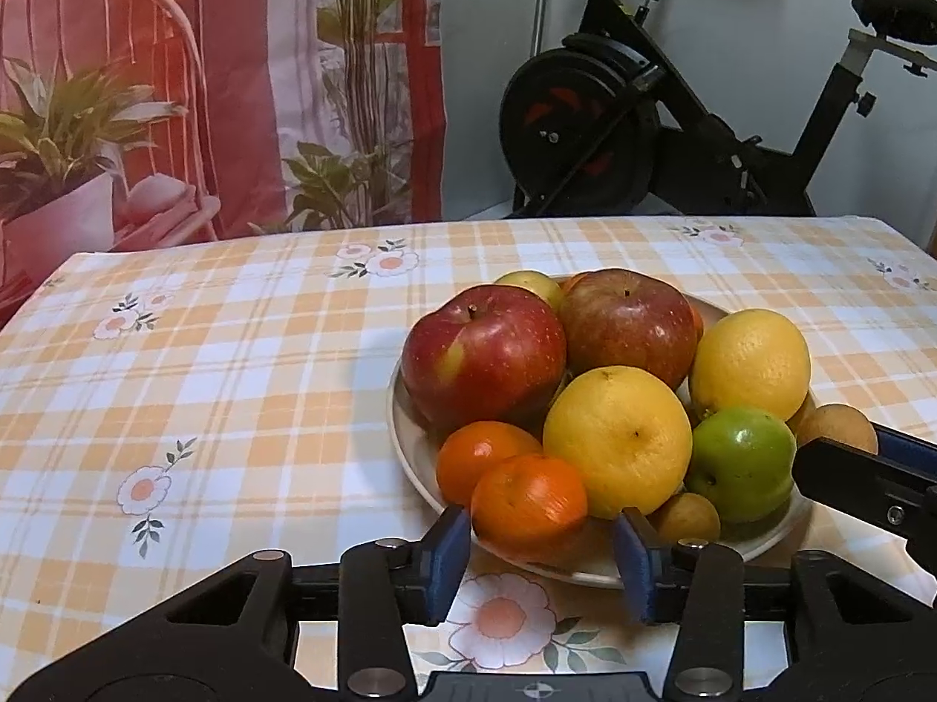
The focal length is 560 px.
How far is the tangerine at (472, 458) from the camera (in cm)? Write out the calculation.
Physical span ≈ 3.7 cm
Edge pixels: (438, 485), (516, 426)
Span in the image = √((516 - 438)² + (485 - 426)²) = 98 px
Distance = focal length × physical span / span in the image = 560 × 3.7 / 98 = 21.1 cm
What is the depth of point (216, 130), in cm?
55.0
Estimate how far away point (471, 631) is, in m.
0.181
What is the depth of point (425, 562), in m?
0.105
